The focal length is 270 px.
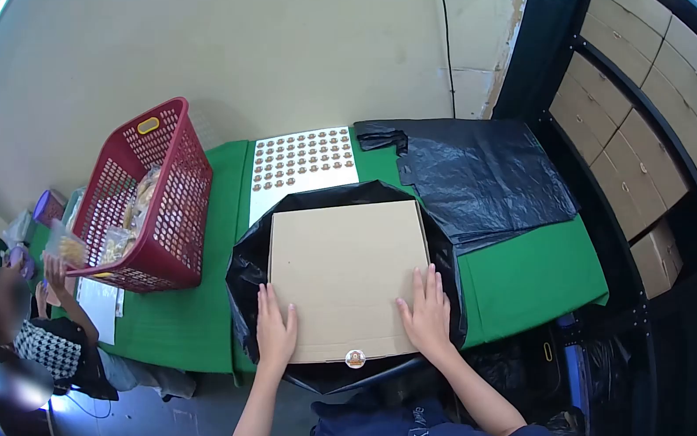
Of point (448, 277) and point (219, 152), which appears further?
point (219, 152)

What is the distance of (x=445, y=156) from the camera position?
0.871 m

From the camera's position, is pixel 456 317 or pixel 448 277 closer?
pixel 456 317

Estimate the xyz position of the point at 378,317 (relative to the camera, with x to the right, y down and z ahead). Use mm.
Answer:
(51, 175, 449)

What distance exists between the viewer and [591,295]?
1.823 feet

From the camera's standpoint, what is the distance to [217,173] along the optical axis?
92.0 centimetres

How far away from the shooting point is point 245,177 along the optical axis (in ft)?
2.900

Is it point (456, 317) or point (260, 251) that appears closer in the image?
point (456, 317)

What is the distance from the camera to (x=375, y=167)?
0.881 metres

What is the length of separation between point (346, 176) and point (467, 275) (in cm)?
48.0

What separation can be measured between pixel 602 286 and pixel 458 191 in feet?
2.056

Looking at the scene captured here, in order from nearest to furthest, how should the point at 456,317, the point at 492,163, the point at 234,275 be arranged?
the point at 456,317, the point at 234,275, the point at 492,163

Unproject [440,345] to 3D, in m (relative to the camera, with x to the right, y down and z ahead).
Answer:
(0.145, 0.203, 0.378)

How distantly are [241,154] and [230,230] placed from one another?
0.335 meters

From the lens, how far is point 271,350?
39.0cm

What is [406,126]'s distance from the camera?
948 millimetres

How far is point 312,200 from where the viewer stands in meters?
0.628

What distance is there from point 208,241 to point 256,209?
187 mm

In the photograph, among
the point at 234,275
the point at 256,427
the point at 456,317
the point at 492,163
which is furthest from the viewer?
the point at 492,163

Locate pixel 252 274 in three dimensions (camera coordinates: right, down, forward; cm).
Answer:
(-21.2, 12.4, 55.8)

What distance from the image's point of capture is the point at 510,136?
0.947m

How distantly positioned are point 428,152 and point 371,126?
233 millimetres

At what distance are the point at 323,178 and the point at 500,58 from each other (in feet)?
2.526
